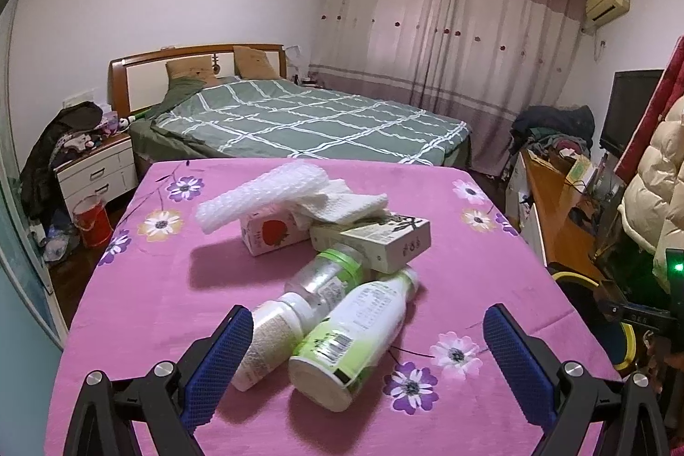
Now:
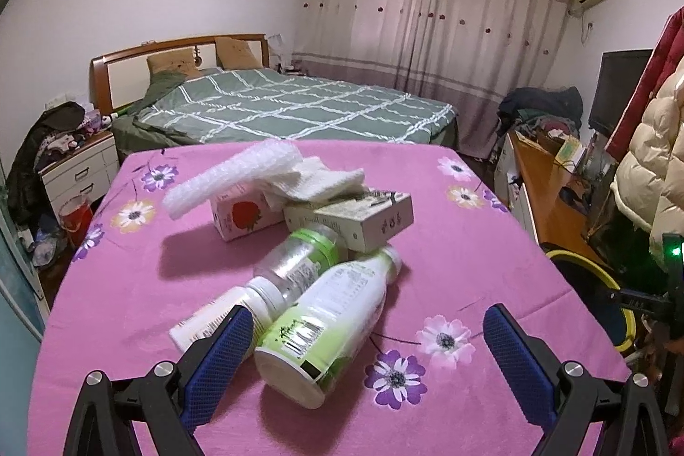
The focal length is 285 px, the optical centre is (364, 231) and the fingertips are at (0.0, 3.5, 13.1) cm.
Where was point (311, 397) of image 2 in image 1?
[339, 401]
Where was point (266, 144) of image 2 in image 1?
[294, 165]
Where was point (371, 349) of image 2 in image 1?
[390, 361]
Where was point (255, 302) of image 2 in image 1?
[288, 316]
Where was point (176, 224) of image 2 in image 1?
[206, 237]
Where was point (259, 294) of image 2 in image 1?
[291, 308]
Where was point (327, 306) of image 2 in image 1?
[355, 321]
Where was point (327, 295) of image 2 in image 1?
[355, 312]
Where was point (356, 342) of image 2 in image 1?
[380, 354]
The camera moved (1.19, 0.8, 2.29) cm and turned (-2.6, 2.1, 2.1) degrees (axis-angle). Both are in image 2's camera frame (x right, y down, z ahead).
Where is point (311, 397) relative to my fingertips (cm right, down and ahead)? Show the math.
Match in image 1: (339, 401)
Lens distortion: too large to triangulate
Depth ~ 13.6 cm
Right of the camera ~ -2.9 cm
Down from the camera ~ 9.2 cm
Offset = (right, down, depth) - fingertips = (-2.9, 9.2, 13.6) - (0.0, 3.5, 13.1) = (-2.9, 5.7, 0.5) cm
Would the fingertips close on that exact spot? no
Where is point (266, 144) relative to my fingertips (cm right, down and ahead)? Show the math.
Match in image 1: (294, 165)
Lens distortion: too large to triangulate
Depth ~ 28.6 cm
Right of the camera ~ -10.6 cm
Down from the camera ~ -9.4 cm
Offset = (right, down, depth) - fingertips = (-10.6, -9.4, 28.6) - (0.0, 3.5, 13.1) = (-10.6, -12.9, 15.5) cm
Would the fingertips close on that exact spot? no
